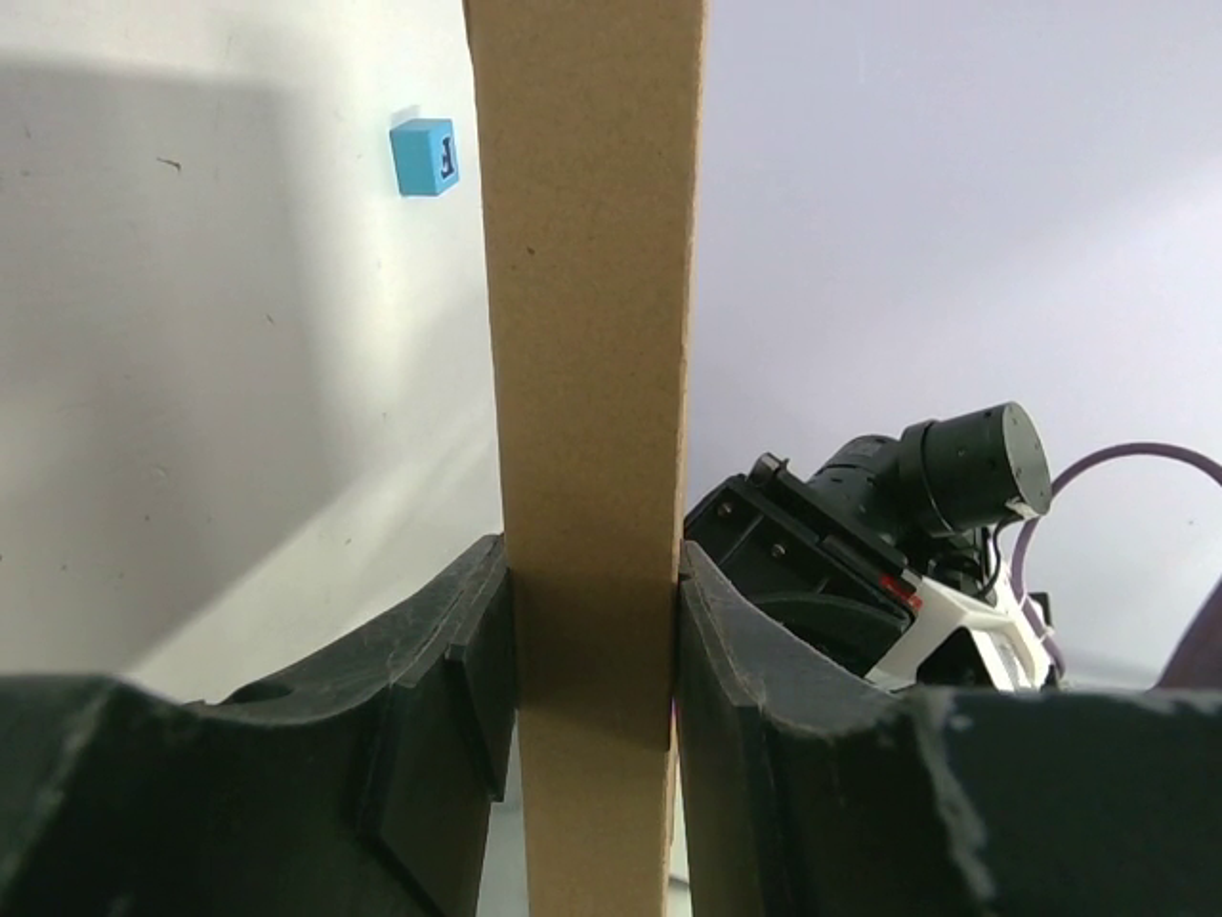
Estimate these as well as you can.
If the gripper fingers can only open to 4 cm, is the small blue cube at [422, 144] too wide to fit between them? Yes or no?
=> no
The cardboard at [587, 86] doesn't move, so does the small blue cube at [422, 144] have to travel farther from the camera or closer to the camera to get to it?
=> closer
